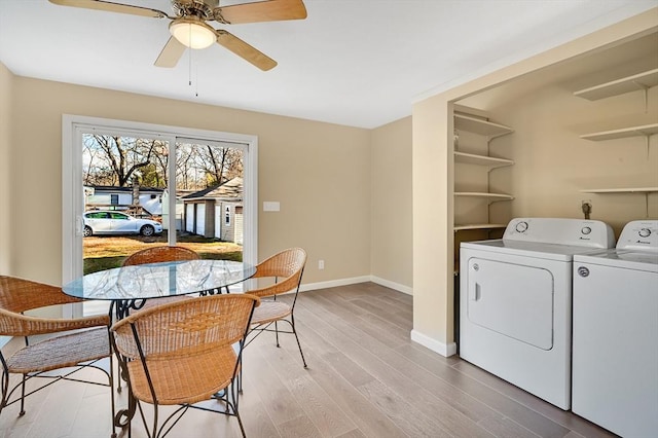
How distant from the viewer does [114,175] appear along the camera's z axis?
3.22 meters

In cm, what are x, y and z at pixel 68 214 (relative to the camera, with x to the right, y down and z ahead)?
(-250, -4, 295)

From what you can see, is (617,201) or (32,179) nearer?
(617,201)

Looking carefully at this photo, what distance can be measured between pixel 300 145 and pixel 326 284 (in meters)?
1.99

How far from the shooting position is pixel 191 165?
357 centimetres

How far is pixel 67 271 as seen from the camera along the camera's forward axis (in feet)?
9.67

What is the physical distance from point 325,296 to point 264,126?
7.62ft

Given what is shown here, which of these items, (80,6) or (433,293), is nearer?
(80,6)

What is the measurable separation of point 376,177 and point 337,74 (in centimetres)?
220

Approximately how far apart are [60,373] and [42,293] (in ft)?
2.40

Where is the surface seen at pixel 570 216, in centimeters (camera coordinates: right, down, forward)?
(199, -2, 254)

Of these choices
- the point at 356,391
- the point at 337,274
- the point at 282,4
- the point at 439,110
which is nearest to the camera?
the point at 282,4

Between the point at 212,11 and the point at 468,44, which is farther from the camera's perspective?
the point at 468,44

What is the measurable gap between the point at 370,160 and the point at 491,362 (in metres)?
3.27

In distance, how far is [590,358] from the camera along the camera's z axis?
171cm

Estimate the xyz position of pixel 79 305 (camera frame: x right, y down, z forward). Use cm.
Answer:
(-245, 85, 303)

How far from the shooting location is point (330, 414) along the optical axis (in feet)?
5.85

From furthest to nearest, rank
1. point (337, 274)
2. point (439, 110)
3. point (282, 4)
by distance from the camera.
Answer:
point (337, 274) → point (439, 110) → point (282, 4)

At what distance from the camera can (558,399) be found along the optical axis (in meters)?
1.83

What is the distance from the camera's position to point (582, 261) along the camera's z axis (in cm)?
177

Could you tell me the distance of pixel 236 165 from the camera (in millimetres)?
3854

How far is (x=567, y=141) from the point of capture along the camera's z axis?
2566 mm

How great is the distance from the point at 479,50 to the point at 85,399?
138 inches
